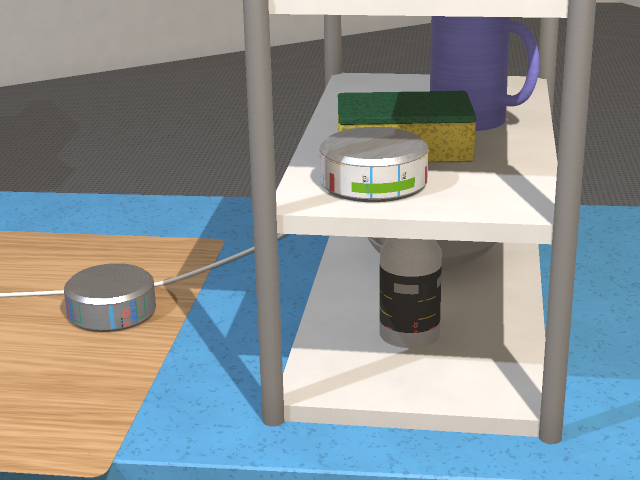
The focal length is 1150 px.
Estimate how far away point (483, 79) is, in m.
1.008
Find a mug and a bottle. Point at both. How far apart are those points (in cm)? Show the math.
Mug: pixel (480, 63), depth ~ 100.1 cm
Bottle: pixel (410, 292), depth ~ 98.4 cm
Offset in the image plane ~ 20.9 cm
Depth offset = 100.1 - 98.4 = 1.7 cm
Total distance = sqrt(offset in the image plane**2 + depth offset**2) = sqrt(20.9**2 + 1.7**2) = 21.0 cm
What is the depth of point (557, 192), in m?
0.814
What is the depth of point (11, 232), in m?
1.295
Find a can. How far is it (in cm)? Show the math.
Position in the image: (110, 297)
Edge pixels: (65, 302), (154, 292)
Apparent size = sqrt((154 - 65)**2 + (302 - 292)**2) = 90 px
True size ~ 8.4 cm
Distance from the camera = focal length * true size / apparent size = 1150 * 8.4 / 90 = 107.3 cm
